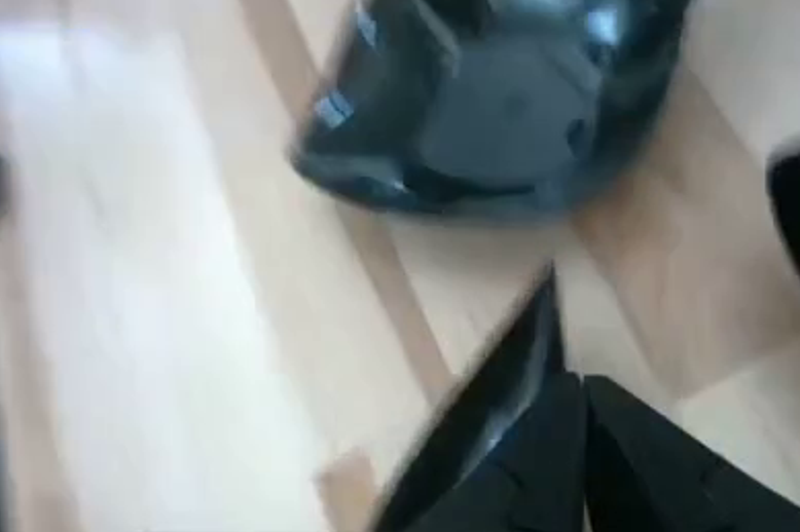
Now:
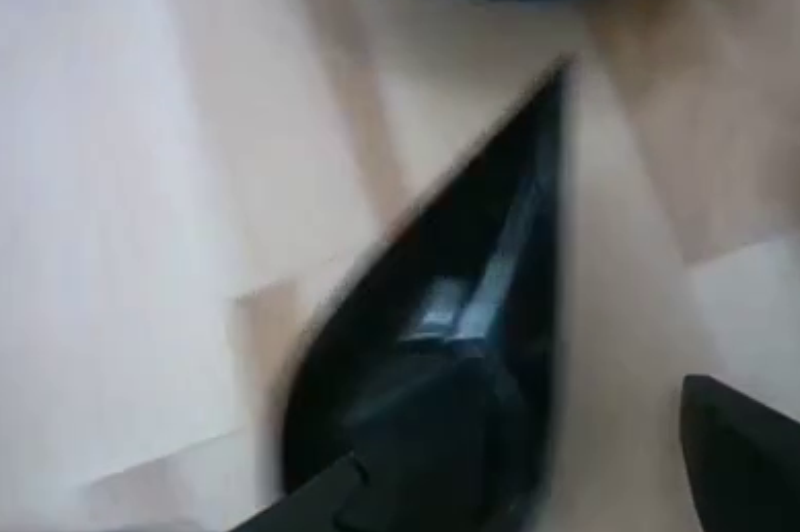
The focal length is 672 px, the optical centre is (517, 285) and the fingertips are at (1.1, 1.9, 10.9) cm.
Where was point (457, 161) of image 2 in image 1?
[484, 348]
